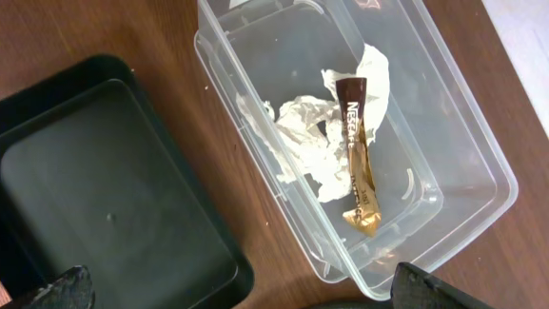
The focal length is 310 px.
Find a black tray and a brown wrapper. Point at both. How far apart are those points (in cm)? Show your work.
Black tray: at (69, 186), depth ≈ 31.0 cm
Brown wrapper: at (363, 217), depth ≈ 34.1 cm
Offset in the image plane ≈ 31.0 cm
Depth offset = 34.1 − 31.0 = 3.1 cm
Straight-line distance = √(offset in the image plane² + depth offset²) = √(31.0² + 3.1²) = 31.2 cm
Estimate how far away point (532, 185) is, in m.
0.420
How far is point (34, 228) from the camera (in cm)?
30.2
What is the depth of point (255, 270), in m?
0.341
